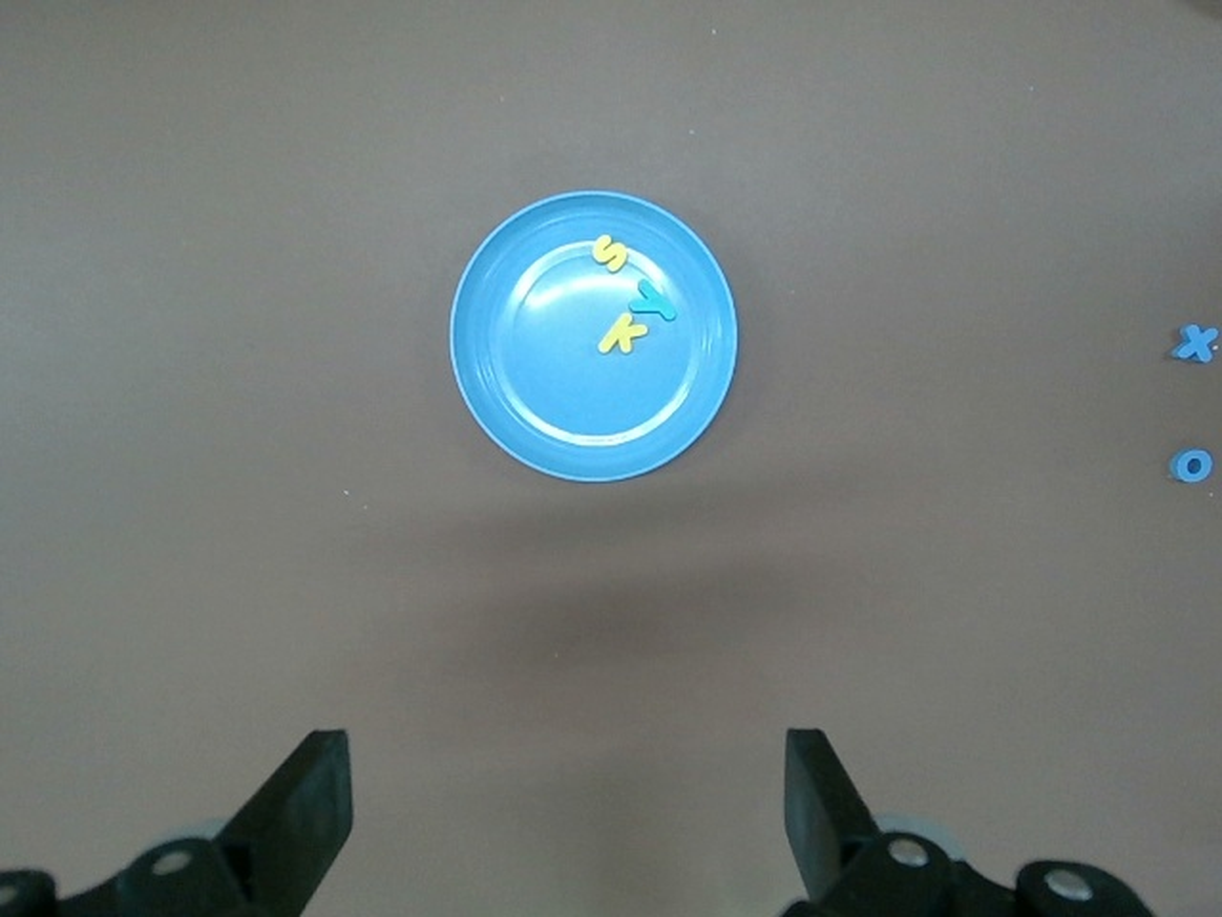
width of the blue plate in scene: 196 mm.
